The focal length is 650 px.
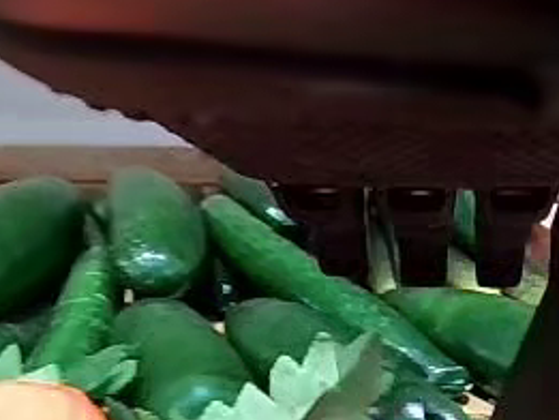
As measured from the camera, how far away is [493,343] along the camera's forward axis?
272 millimetres

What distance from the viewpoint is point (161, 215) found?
39.1cm

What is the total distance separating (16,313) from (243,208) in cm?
13.9

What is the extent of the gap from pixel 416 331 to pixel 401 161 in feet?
0.734

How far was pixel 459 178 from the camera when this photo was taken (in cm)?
8.5

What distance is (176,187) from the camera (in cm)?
44.3

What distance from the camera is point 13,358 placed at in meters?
0.261

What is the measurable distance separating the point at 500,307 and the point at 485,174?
0.226 m

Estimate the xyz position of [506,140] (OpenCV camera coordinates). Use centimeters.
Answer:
(2.4, -0.8, 6.9)

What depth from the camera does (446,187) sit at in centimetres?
9.0

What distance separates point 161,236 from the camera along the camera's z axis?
36.8cm

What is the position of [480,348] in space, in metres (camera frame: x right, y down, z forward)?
(0.087, 0.059, 0.274)

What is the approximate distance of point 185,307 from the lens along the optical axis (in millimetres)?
332

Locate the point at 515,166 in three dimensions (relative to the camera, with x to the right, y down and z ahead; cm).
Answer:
(2.8, -0.6, 7.6)

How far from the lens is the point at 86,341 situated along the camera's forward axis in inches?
11.36
